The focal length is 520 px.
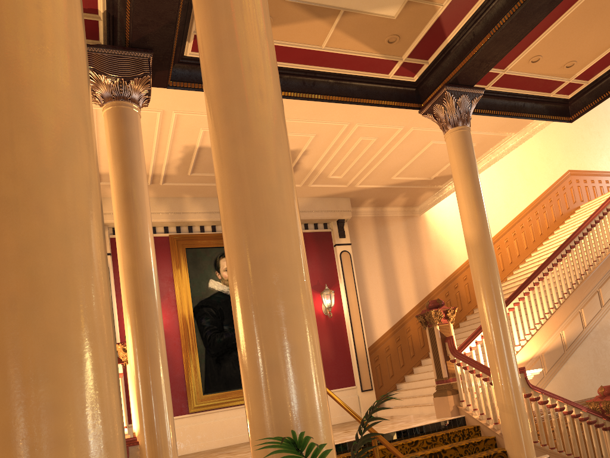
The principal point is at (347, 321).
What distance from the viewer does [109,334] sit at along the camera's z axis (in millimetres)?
1161

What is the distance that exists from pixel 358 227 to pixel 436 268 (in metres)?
2.25

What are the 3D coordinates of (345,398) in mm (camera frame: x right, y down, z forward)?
(11, 1622, 10880)

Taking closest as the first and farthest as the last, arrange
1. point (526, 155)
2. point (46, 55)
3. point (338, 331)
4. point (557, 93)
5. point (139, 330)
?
1. point (46, 55)
2. point (139, 330)
3. point (557, 93)
4. point (338, 331)
5. point (526, 155)

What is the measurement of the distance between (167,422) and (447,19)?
5398 mm

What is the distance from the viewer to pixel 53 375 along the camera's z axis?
3.32 feet

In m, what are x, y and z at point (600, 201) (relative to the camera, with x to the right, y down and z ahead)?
(6.86, -3.25, 14.02)

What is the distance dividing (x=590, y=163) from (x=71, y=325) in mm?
17428

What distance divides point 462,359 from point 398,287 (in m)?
5.01

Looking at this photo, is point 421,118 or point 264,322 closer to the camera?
point 264,322

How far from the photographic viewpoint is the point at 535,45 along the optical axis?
6771 mm

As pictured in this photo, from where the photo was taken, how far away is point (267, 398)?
205 cm

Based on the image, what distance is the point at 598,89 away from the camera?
8049mm

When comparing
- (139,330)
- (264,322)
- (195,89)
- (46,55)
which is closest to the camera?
(46,55)

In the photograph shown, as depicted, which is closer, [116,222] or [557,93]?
[116,222]

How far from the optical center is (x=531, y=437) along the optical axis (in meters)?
6.50

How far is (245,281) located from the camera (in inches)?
83.6

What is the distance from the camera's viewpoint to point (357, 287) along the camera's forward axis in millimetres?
11395

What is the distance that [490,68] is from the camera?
6.65 m

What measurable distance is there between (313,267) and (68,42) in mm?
9991

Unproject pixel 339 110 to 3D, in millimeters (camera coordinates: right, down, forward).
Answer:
(-134, -3176, 7791)

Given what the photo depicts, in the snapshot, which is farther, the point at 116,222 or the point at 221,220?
the point at 116,222

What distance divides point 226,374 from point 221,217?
808cm
